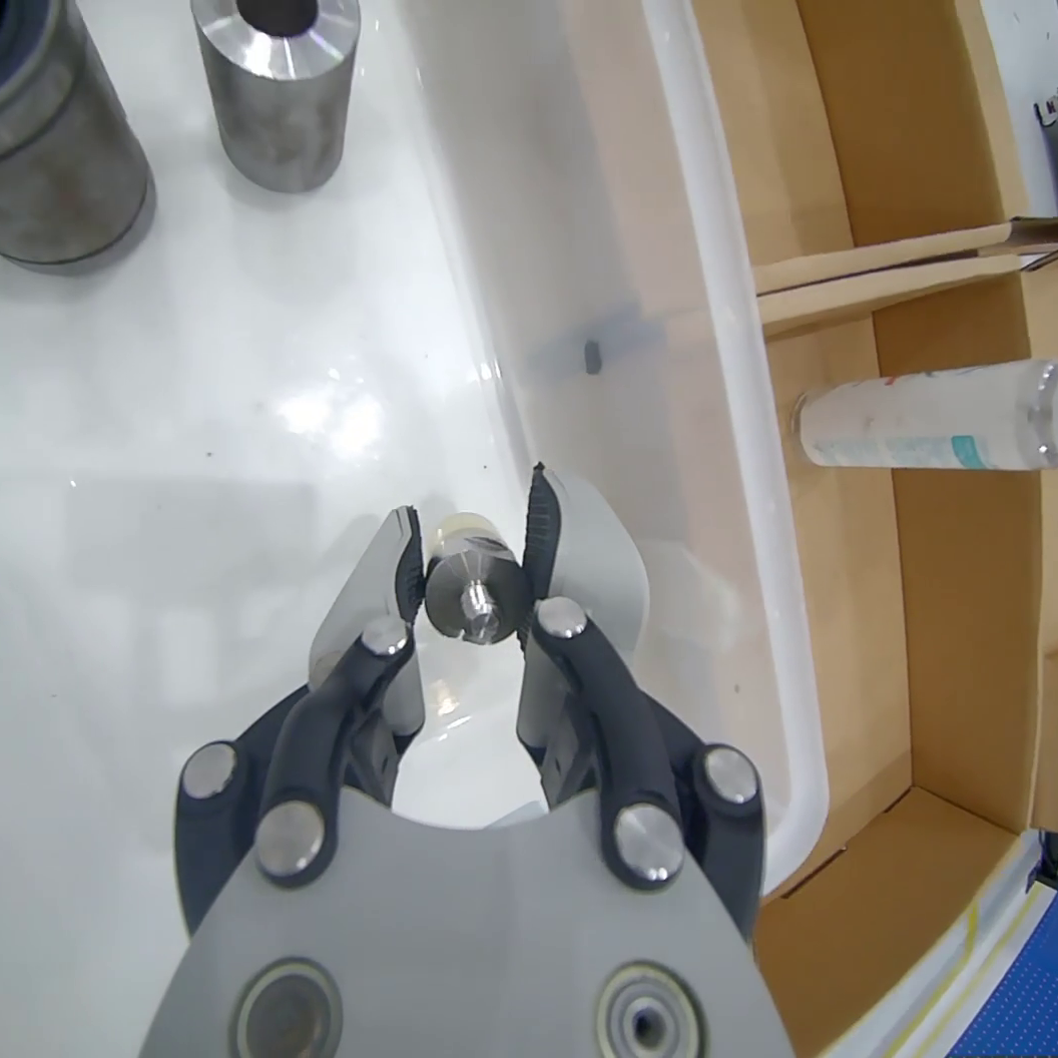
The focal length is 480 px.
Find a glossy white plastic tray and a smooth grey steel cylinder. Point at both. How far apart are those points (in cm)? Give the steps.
Glossy white plastic tray: at (727, 399), depth ≈ 9.9 cm
Smooth grey steel cylinder: at (277, 92), depth ≈ 11.0 cm
Gap in the image plane ≈ 12.7 cm
Depth gap = 11.0 - 9.9 = 1.1 cm
Total distance = √(gap in the image plane² + depth gap²) = √(12.7² + 1.1²) = 12.7 cm
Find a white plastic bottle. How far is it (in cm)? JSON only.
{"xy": [929, 426], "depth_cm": 17.6}
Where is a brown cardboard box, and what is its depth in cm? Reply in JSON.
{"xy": [961, 600], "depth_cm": 25.0}
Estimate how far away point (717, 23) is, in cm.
20.1
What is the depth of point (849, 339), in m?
0.243
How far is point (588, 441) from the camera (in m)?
0.151
